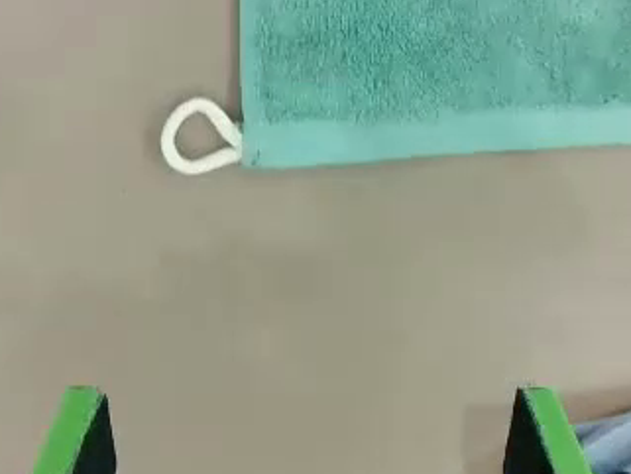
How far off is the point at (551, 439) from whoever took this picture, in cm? Its depth is about 12.4 cm.
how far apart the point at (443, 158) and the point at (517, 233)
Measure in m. Somewhere around 0.055 m.
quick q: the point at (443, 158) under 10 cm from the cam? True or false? False
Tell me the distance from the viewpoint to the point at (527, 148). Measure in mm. About 296 mm.
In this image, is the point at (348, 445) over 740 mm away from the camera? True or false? False
